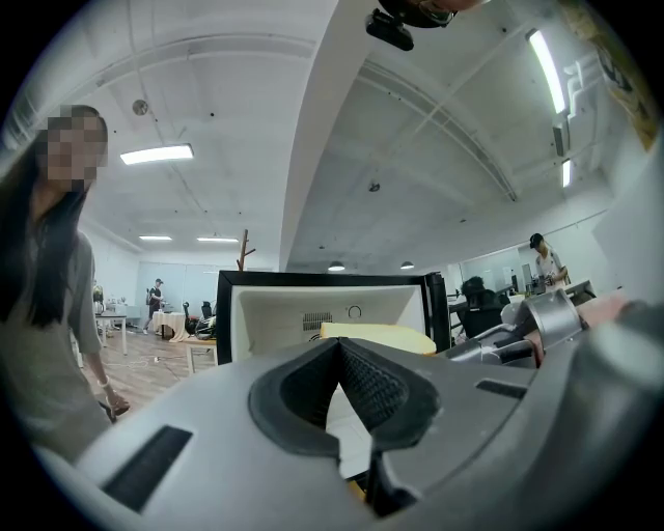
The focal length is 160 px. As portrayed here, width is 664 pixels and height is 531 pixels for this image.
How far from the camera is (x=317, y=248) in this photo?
546.7 cm

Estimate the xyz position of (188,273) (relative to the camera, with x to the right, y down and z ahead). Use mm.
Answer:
(-4550, 293, 3866)

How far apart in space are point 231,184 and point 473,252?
813.6 centimetres

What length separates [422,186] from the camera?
114.80 inches

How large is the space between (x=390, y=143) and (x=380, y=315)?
274.5 centimetres

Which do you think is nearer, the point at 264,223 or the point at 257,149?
the point at 257,149

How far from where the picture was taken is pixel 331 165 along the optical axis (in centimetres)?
247.7

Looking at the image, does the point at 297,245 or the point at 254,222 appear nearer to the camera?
the point at 254,222

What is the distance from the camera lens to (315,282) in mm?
247

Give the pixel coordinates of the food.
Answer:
(379, 337)

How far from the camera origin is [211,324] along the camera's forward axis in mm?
1425

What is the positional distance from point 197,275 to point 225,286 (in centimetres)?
557.2

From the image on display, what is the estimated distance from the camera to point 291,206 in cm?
152.2

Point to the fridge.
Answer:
[271,306]

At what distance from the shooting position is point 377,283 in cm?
29.1

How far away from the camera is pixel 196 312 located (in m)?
3.68

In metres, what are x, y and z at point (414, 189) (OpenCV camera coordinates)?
(1.768, -1.638, 3.014)

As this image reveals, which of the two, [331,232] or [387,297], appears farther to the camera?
[331,232]

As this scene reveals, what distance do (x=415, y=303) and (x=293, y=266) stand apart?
6.16 m
